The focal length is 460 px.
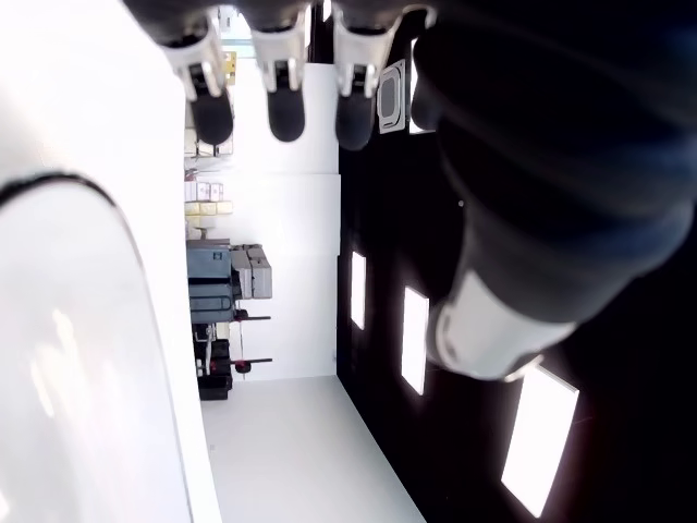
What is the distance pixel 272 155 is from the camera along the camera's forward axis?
4036 millimetres

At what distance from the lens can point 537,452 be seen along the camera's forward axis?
82.59 inches

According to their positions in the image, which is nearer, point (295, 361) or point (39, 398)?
point (39, 398)

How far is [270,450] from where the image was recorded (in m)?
3.277

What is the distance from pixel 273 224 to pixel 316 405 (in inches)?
66.21

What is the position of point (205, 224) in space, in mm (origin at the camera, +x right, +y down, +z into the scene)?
(-1312, -416, 4076)

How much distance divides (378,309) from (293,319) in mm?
1024

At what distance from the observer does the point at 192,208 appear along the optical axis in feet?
13.196

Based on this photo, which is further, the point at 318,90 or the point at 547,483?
the point at 318,90

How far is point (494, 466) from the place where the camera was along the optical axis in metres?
2.333

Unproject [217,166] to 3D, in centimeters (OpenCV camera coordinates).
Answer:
(-118.2, -94.7, 396.9)

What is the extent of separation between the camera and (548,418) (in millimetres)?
2058

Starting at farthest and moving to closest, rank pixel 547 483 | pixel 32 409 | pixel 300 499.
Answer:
pixel 300 499 → pixel 547 483 → pixel 32 409

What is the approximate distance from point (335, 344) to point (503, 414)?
2334 millimetres

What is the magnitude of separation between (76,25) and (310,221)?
4.113 m

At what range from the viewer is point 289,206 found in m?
4.153

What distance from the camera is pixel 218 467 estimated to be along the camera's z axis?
2.998 metres

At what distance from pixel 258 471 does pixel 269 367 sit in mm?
1386

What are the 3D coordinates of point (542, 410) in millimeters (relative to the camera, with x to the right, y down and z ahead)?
(1011, 723, 2090)

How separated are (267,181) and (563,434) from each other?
3222mm

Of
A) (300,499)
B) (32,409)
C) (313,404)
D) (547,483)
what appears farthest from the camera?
(313,404)

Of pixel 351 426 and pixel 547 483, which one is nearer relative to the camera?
pixel 547 483

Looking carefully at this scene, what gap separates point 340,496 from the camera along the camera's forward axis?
2902 mm
